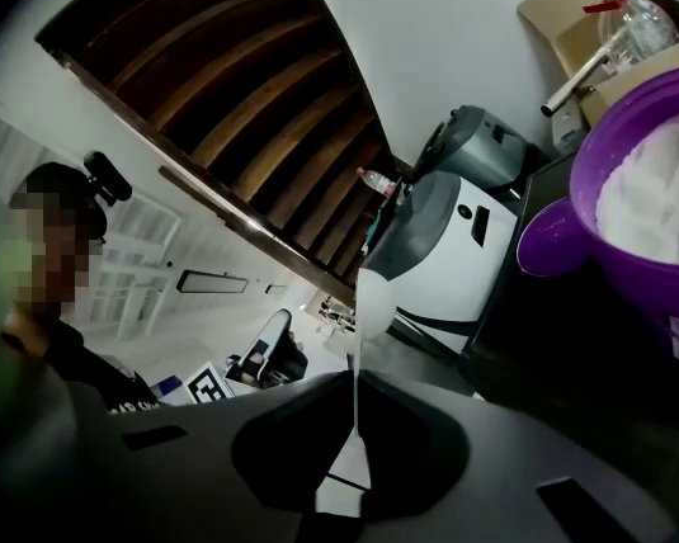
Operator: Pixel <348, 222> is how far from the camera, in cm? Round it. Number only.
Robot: 164
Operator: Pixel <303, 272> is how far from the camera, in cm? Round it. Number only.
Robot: 162
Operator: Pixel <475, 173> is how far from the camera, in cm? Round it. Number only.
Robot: 74
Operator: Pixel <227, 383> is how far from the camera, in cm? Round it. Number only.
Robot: 22
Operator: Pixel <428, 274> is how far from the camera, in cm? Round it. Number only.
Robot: 48
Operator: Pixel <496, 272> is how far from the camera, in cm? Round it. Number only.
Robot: 44
